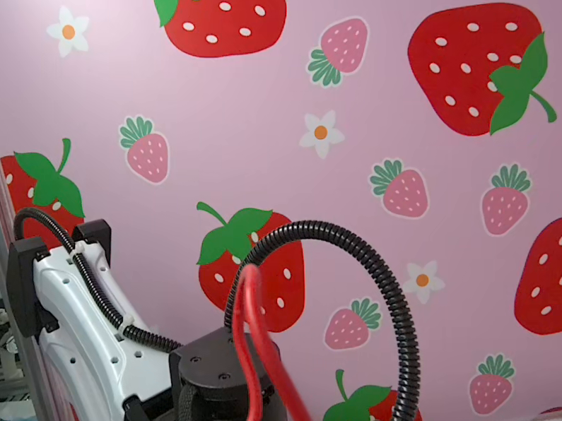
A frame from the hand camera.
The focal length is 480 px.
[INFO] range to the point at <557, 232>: 73 cm
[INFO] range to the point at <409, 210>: 72 cm
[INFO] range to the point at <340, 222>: 72 cm
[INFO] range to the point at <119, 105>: 69 cm
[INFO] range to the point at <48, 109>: 68 cm
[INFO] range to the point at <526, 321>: 75 cm
